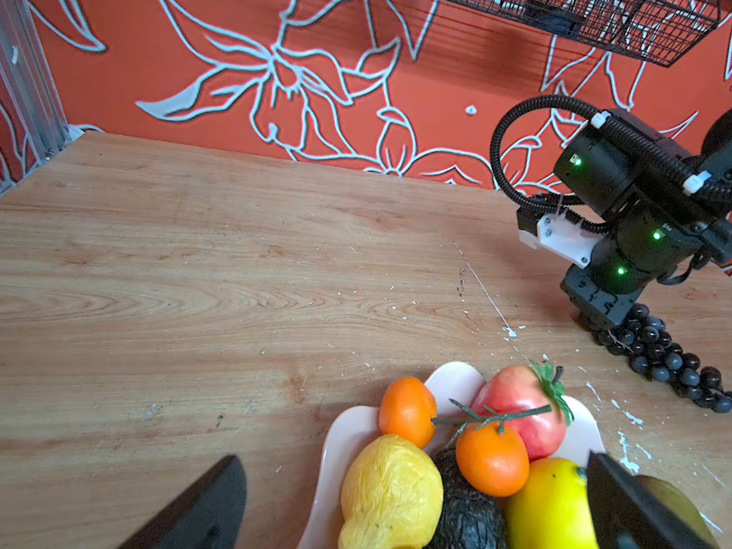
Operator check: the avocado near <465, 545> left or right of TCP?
Right

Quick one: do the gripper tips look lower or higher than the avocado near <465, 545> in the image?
Higher

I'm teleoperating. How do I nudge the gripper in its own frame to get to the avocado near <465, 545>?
Right: 0.030 meters; down: 0.124 meters; forward: 0.047 meters

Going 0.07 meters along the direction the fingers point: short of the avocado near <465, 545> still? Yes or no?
No

